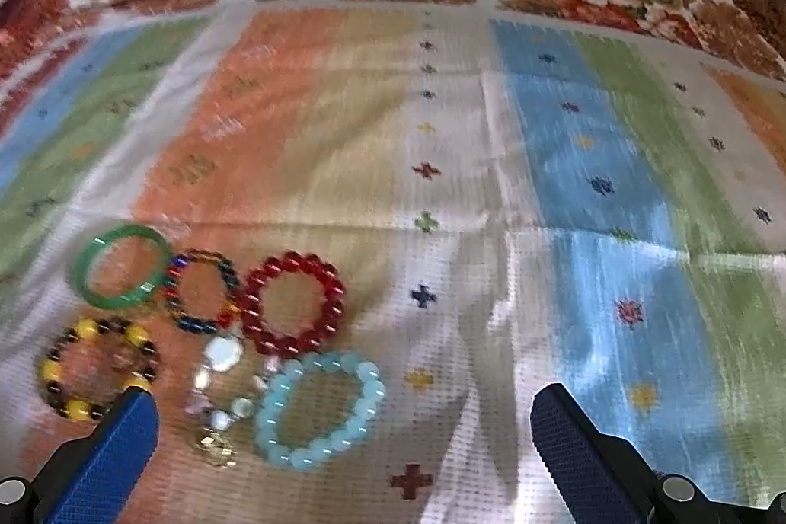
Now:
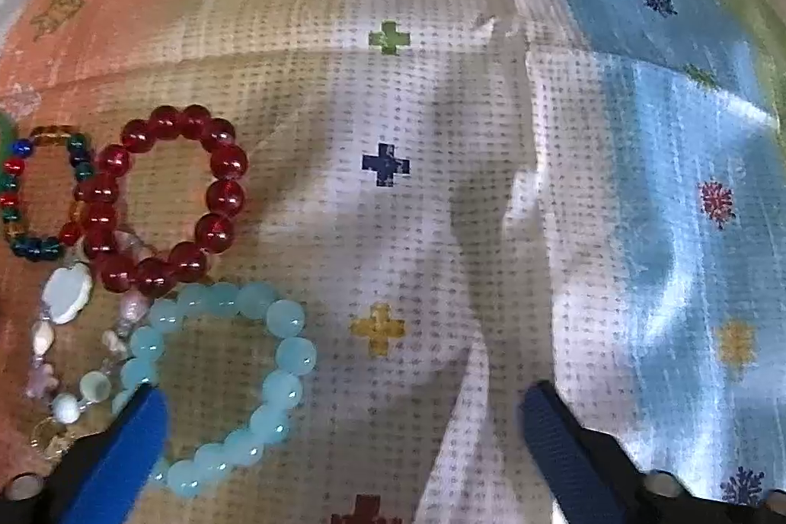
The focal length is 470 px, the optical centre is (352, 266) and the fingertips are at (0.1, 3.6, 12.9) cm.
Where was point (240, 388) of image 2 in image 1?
[337, 411]
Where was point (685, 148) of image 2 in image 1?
[606, 281]
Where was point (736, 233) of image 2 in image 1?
[644, 330]
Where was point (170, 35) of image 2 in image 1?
[288, 205]
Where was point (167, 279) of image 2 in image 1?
[299, 349]
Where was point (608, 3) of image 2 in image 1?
[564, 191]
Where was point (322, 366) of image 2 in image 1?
[387, 398]
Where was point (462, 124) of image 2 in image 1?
[467, 275]
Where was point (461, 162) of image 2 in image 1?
[465, 295]
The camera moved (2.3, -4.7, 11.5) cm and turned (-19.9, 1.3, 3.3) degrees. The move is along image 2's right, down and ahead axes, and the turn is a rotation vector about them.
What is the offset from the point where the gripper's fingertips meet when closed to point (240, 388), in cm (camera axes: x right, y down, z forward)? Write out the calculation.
In image 1: (337, 411)
Lens distortion: small
Without the rotation = (337, 411) rotated by (19.9, -1.3, -3.3) degrees = (331, 244)
Disparity in y = 244 - 388 = -144 px
Pixels from centre = 244 - 266 = -22 px
Depth = (focal length · move down - pixels from centre · move ahead) / disparity = (470 · (-4.7) - (-22) · 11.5) / (-144) = (-2209 - (-253)) / (-144) = -1956 / (-144) = 13.6 cm
Right of the camera ≈ -3.4 cm
Down from the camera ≈ 3.7 cm
Offset = (right, down, depth) - fingertips = (-3.4, 3.7, 13.6) - (0.1, 3.6, 12.9) = (-3.5, 0.1, 0.7) cm
Would the fingertips close on that exact spot? maybe
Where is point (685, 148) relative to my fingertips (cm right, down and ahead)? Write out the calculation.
In image 1: (606, 281)
Lens distortion: too large to triangulate
Depth ≈ 15.2 cm
Right of the camera ≈ 13.7 cm
Down from the camera ≈ -4.9 cm
Offset = (right, down, depth) - fingertips = (13.7, -4.9, 15.2) - (0.1, 3.6, 12.9) = (13.6, -8.5, 2.3) cm
Would the fingertips close on that exact spot? no
